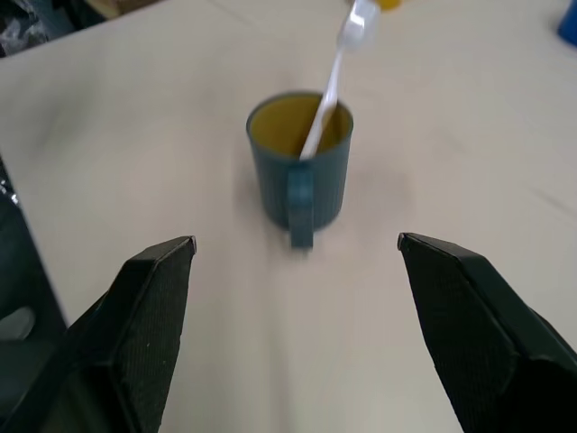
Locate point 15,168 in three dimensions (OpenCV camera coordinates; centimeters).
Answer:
(-31.2, -5.4, 41.1)

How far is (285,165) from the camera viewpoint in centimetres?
24.3

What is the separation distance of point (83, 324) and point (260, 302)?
0.23 m

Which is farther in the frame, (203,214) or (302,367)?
(203,214)

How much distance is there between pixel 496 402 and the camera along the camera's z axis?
6.1cm

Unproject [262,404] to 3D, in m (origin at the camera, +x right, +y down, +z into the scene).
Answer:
(-0.014, 0.128, 0.238)

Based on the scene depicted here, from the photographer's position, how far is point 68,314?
0.932 feet

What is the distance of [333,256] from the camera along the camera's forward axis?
29.7 cm

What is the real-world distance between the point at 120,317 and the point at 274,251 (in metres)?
0.25

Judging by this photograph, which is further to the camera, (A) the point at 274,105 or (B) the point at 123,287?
(A) the point at 274,105

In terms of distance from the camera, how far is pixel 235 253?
0.31 meters

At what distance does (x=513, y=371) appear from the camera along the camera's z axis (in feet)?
0.19

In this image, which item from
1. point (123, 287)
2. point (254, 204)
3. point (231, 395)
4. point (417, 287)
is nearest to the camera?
point (123, 287)

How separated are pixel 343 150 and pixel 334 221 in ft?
0.27

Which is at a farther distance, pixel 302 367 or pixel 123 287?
pixel 302 367

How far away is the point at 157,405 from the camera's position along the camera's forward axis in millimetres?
69

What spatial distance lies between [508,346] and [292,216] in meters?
0.19

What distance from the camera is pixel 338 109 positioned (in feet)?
0.89

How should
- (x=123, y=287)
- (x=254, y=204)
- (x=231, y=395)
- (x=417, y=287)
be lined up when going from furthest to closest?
(x=254, y=204), (x=231, y=395), (x=417, y=287), (x=123, y=287)

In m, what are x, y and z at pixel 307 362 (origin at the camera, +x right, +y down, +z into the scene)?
(0.018, 0.105, 0.251)

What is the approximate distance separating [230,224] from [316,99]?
13.4 centimetres

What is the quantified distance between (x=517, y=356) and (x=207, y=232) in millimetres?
289

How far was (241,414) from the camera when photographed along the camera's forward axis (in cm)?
23.5
